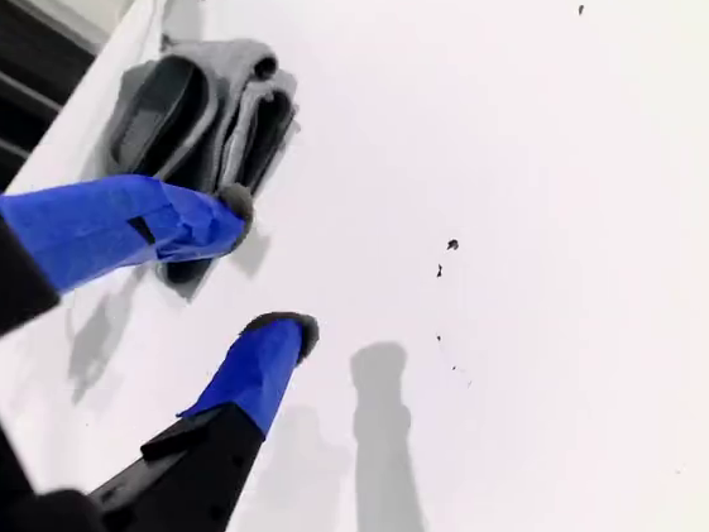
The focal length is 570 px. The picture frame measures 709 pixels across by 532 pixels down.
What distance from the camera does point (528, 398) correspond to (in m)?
0.142

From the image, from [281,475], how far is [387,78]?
0.160 metres

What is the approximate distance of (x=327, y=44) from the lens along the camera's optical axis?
28.5cm

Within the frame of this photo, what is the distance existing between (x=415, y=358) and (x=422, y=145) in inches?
3.19

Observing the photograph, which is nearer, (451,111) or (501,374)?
(501,374)

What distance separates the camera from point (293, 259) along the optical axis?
232 mm

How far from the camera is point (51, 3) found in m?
3.167

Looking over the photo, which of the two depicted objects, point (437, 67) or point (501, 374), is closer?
point (501, 374)

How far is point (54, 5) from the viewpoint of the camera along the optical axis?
318.4 centimetres

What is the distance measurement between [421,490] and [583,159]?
3.96 inches

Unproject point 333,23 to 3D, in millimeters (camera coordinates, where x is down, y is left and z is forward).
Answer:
(-123, 11, 291)

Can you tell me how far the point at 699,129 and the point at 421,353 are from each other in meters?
0.092

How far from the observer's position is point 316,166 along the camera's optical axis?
0.248 metres

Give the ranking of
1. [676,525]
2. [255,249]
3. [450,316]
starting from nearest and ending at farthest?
1. [676,525]
2. [450,316]
3. [255,249]

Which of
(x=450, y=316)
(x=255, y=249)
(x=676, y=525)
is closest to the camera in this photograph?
(x=676, y=525)

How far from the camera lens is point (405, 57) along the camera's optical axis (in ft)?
0.778

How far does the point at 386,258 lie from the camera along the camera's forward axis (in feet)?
0.641

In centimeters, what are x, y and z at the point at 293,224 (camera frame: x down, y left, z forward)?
(-1.8, 2.6, 24.2)

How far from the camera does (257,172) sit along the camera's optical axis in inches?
10.76

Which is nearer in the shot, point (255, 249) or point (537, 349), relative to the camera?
point (537, 349)

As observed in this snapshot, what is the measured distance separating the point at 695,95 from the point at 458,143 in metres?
0.071

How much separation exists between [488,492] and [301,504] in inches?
2.51

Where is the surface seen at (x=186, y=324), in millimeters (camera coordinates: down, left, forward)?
(28, 80, 269)
